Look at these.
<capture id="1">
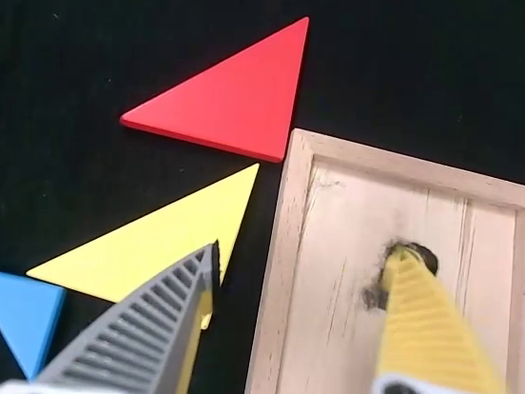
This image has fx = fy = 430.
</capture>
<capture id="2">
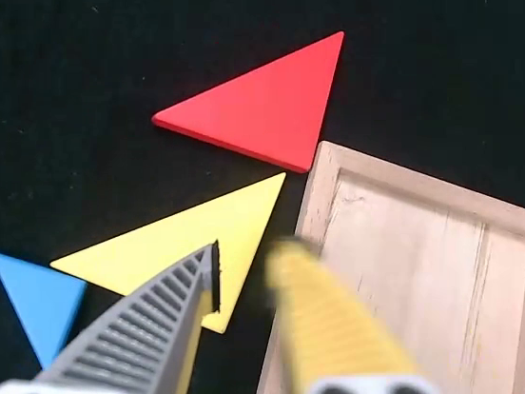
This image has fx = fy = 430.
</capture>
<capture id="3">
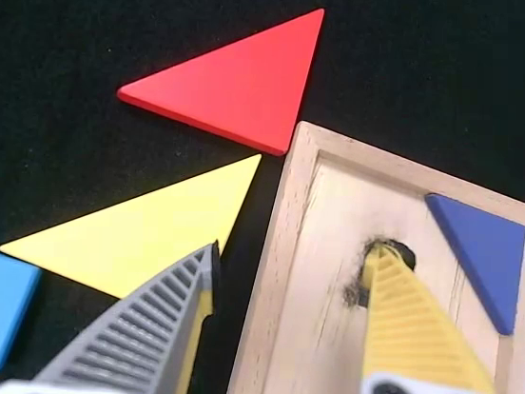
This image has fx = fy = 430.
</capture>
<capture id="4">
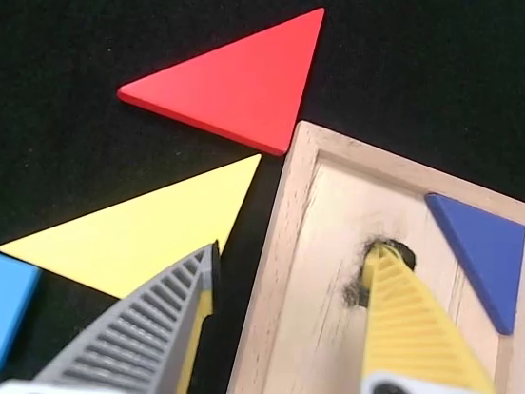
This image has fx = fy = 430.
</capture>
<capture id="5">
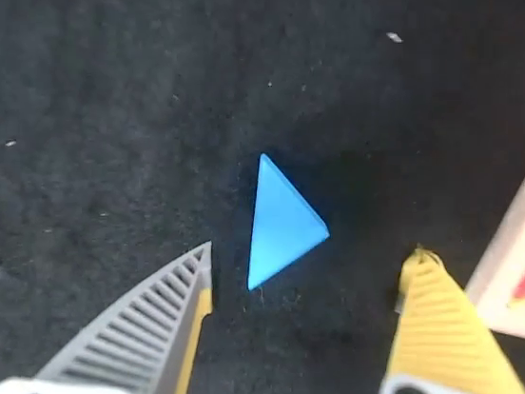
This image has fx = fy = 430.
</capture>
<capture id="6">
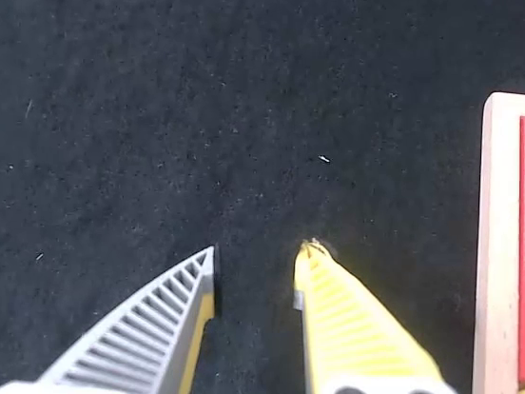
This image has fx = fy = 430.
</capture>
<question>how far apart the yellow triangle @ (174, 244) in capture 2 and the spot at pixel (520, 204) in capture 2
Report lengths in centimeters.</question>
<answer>15.6 centimeters.</answer>
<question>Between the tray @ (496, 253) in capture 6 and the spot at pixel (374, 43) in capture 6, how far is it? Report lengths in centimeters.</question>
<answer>9.9 centimeters.</answer>
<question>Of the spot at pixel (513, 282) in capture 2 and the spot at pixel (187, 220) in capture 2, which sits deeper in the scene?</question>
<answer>The spot at pixel (513, 282) in capture 2.</answer>
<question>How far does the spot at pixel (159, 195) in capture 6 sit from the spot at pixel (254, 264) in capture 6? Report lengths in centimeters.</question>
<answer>4.8 centimeters.</answer>
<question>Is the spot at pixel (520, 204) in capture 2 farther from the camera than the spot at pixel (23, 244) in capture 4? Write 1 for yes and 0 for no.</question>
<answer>1</answer>
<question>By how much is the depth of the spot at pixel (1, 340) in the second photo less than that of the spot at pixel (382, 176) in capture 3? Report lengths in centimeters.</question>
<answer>3.0 centimeters.</answer>
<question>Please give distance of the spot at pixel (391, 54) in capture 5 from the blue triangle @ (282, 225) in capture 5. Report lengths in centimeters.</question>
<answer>6.0 centimeters.</answer>
